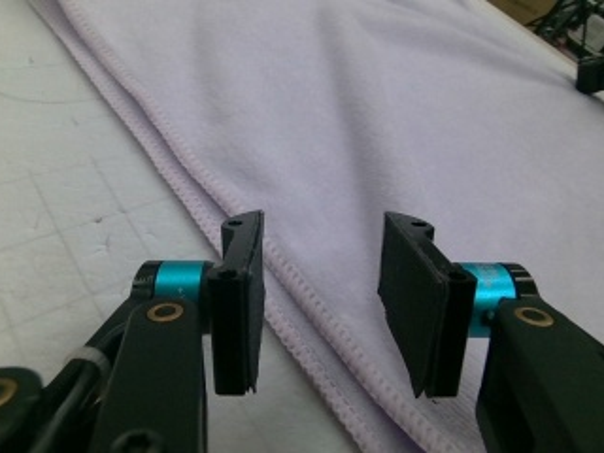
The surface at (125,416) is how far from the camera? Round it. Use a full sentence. The surface at (125,416) has a depth from the camera of 5 cm.
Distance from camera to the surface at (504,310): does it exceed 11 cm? No
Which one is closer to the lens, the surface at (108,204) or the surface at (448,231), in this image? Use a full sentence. In this photo, of the surface at (108,204) and the surface at (448,231), the one closer to the camera is the surface at (108,204).
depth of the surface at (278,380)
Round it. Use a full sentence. The distance between the lens and the surface at (278,380) is 12 cm.
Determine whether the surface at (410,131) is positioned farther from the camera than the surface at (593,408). Yes
